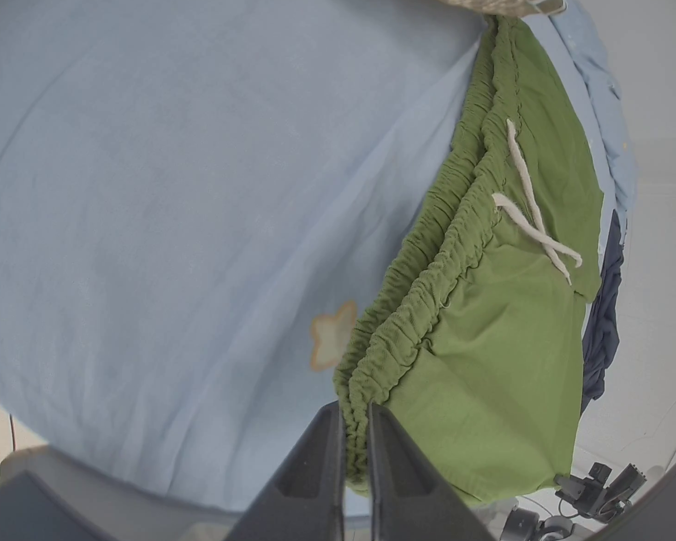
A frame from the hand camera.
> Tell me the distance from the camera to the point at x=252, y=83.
3in.
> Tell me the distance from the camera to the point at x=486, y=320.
5in.
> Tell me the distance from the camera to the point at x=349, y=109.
4in.
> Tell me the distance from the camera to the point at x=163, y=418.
3in.
